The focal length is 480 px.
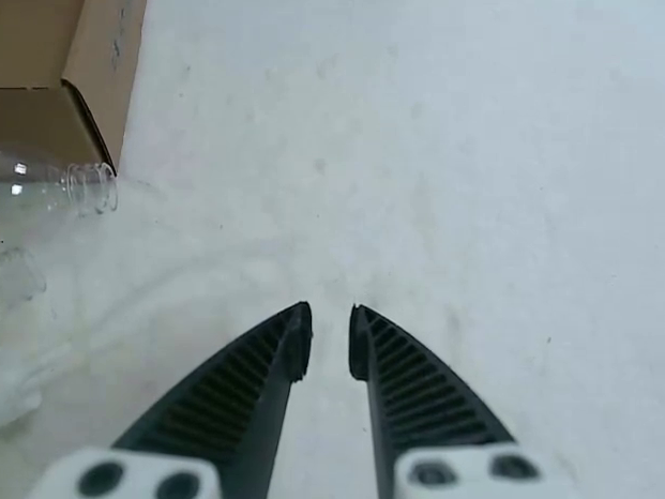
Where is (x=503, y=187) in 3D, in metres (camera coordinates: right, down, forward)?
(0.102, -0.037, 0.285)

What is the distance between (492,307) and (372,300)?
0.063 metres

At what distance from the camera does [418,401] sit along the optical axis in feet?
0.313

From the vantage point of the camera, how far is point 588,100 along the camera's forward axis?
332mm

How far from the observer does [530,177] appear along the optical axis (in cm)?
29.2

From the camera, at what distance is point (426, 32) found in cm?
33.4

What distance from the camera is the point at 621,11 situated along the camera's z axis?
0.389m

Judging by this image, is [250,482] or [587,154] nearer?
[250,482]

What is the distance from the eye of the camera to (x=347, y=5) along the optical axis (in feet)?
1.088

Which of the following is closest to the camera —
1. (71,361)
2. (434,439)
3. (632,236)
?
(434,439)

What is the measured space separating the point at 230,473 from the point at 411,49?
306 millimetres

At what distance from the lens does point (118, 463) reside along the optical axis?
7.5 cm

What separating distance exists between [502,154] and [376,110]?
0.082 metres

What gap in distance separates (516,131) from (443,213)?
0.285 ft

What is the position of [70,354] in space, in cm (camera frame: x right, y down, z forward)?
(-11.0, 4.4, 20.5)

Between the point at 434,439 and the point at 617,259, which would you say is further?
the point at 617,259

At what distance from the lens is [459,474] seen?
7.3 cm

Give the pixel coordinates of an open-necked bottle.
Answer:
(50, 187)
